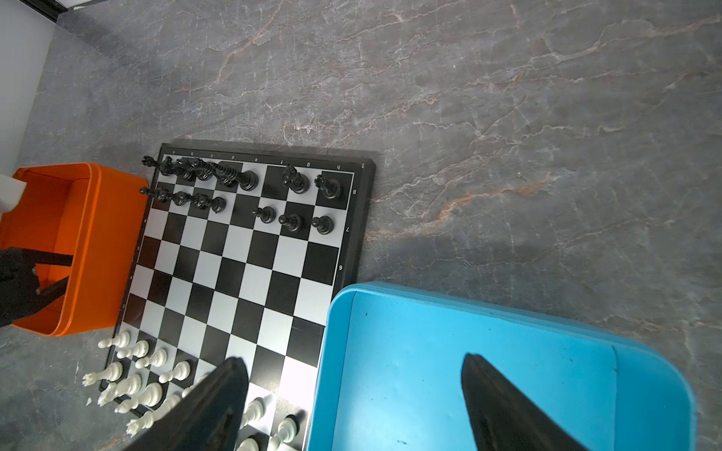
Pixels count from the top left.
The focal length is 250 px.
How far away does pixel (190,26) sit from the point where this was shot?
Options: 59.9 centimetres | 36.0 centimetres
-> 36.0 centimetres
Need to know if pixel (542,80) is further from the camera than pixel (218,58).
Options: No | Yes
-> No
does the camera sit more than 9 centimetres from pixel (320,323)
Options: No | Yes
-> Yes
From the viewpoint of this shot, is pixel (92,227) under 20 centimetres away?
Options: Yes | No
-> No
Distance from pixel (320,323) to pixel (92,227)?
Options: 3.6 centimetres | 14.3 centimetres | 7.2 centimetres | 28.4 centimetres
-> 28.4 centimetres
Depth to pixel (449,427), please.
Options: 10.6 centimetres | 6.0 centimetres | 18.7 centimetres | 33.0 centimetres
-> 18.7 centimetres
